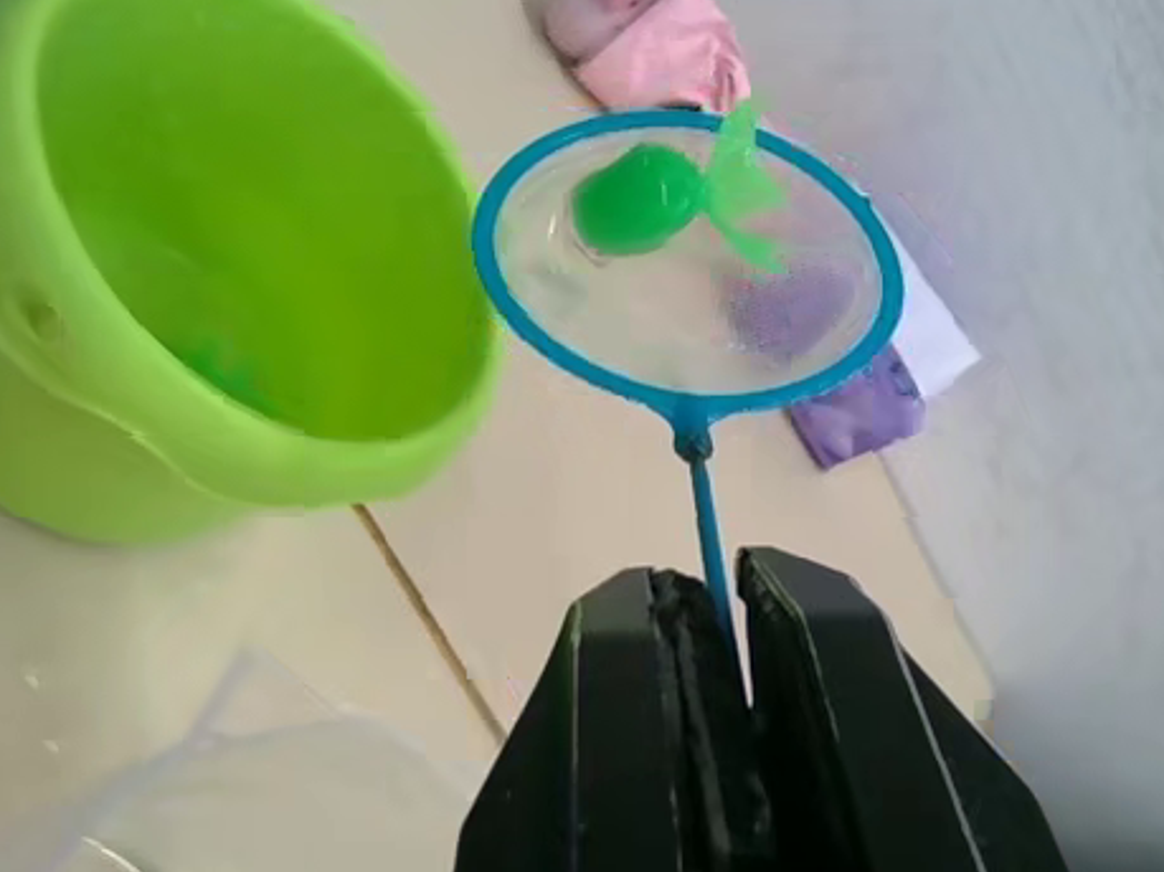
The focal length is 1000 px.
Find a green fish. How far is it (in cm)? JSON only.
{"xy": [637, 204], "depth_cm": 17.6}
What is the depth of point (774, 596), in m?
0.08
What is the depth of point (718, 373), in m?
0.16
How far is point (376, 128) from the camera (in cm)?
23.0
